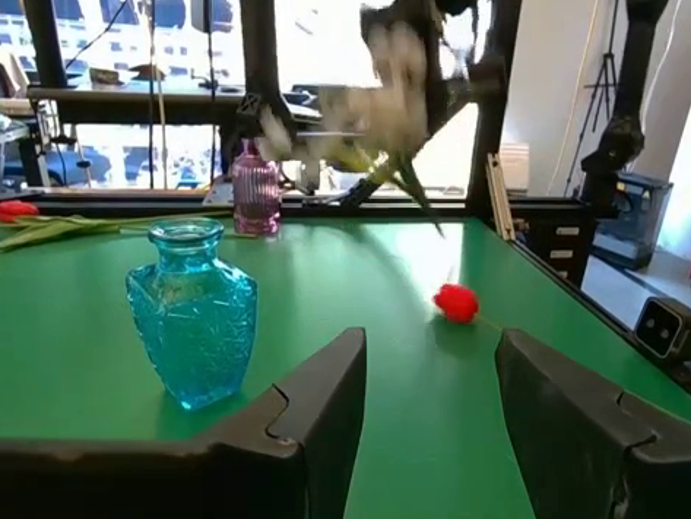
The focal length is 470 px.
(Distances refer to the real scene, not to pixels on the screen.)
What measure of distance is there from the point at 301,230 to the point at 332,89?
29.9cm

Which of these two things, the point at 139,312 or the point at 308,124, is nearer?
the point at 139,312

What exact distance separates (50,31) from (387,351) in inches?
40.35

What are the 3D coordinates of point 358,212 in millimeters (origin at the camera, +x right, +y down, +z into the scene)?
(25, -81, 827)

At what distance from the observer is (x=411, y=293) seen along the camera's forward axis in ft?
1.79

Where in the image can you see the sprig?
(389,70)

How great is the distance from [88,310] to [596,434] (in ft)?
1.70

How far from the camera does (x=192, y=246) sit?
33.0 cm

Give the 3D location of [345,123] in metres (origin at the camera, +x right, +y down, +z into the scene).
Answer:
(0.001, -0.141, 0.495)

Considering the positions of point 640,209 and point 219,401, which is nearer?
point 219,401

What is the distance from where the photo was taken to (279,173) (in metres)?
0.73

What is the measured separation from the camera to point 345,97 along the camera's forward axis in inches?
18.73

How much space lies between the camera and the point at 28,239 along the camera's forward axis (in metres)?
0.63

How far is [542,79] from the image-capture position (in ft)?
9.87

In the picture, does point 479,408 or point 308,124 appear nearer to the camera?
point 479,408

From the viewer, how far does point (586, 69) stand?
9.771ft

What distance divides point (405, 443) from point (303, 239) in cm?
41.9

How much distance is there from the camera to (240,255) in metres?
0.64
